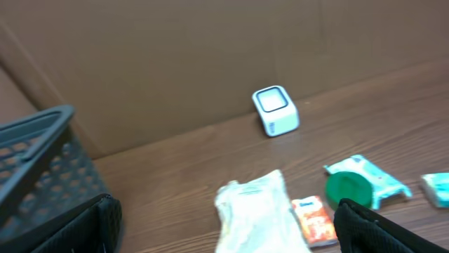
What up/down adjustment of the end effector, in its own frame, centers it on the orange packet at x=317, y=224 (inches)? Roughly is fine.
down 9 in
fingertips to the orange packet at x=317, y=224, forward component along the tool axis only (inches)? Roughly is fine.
7 in
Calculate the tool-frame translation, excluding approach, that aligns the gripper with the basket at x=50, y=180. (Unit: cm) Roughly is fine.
left 25 cm, down 14 cm
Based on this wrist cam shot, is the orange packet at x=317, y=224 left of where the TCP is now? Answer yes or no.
no
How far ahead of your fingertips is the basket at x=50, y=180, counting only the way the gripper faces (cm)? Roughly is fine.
18 cm
